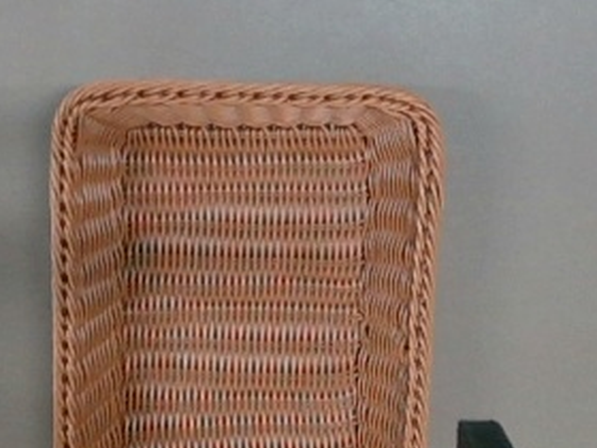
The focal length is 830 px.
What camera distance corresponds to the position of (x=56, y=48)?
1.797 feet

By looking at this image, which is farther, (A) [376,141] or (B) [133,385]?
(B) [133,385]

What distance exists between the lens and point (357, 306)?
1.955 feet

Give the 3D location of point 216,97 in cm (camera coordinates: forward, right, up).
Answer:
(52.1, -5.2, 8.1)

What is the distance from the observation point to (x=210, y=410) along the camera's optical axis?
608 mm

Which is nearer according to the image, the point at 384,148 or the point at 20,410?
the point at 384,148

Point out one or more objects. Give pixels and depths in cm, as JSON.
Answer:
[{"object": "basket", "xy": [248, 338], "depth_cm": 59.7}]

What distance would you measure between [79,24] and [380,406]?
0.335 m

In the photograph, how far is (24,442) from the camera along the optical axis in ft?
2.006

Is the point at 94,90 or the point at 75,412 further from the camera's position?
the point at 75,412

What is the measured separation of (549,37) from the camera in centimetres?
56.2

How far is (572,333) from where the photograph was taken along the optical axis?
61.2 centimetres

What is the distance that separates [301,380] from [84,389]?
153mm

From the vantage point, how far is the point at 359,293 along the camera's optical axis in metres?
0.593

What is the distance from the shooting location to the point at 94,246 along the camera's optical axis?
1.812 ft

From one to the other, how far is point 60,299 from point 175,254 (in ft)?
0.288

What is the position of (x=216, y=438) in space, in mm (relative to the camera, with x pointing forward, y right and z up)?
(613, -60, -154)

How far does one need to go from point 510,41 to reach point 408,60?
7.2 centimetres
